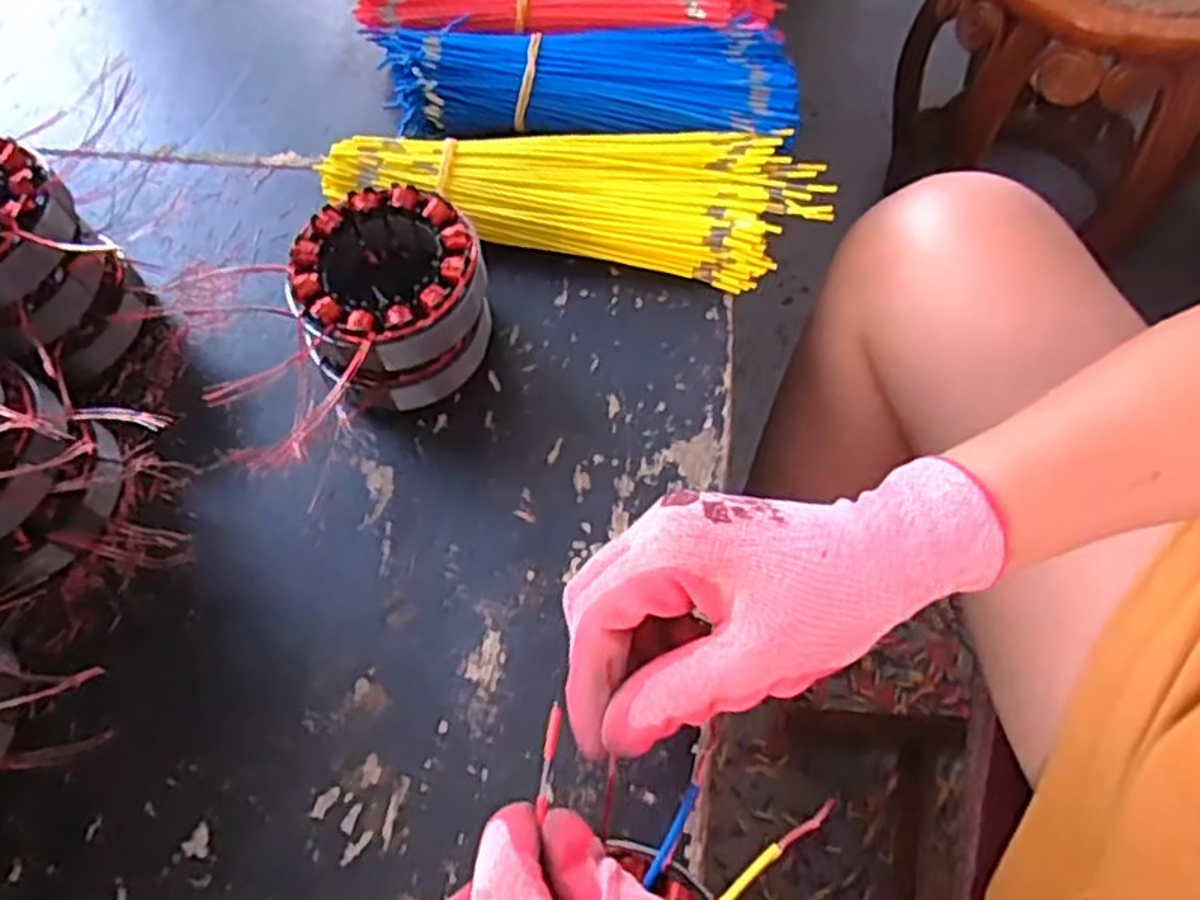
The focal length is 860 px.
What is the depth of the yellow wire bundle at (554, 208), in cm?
47.5
